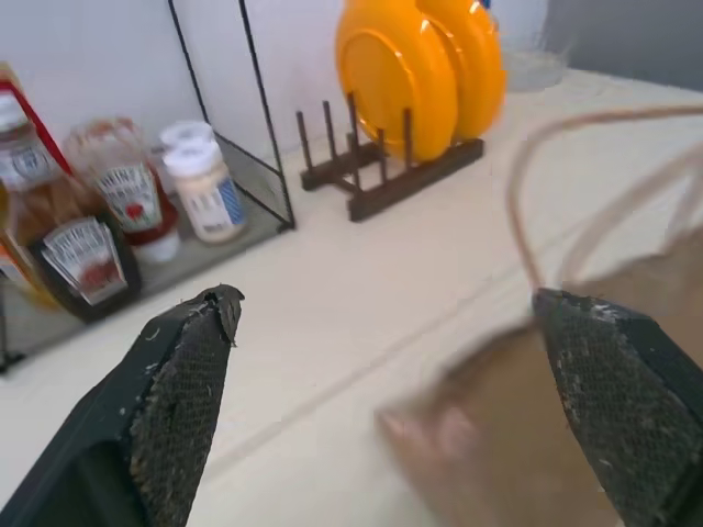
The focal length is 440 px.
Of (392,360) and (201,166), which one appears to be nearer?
(392,360)

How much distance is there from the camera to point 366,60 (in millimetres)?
476

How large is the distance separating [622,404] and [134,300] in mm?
462

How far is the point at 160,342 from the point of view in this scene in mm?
72

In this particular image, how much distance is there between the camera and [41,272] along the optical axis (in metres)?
0.387

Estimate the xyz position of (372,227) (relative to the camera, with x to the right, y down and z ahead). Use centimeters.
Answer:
(2.0, -4.2, 48.5)

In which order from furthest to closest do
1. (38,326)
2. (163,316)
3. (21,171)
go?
1. (38,326)
2. (21,171)
3. (163,316)

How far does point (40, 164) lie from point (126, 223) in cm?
11.6

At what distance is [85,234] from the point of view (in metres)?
0.394

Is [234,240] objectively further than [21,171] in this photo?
Yes

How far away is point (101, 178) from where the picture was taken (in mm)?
425

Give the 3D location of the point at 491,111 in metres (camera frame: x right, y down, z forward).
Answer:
(0.155, -0.175, 0.490)

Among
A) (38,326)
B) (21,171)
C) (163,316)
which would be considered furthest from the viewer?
(38,326)

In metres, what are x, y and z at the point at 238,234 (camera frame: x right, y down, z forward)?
(-0.134, -0.037, 0.505)

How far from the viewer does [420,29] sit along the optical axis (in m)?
0.404

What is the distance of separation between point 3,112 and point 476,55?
0.420 m

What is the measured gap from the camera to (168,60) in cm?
53.4

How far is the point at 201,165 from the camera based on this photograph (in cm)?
44.9

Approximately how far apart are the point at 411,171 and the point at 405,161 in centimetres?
1.8

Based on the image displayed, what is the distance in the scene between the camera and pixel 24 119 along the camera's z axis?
0.327 meters

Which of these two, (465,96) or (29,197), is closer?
(29,197)

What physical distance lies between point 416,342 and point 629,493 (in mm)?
281

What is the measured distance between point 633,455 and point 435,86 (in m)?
0.409
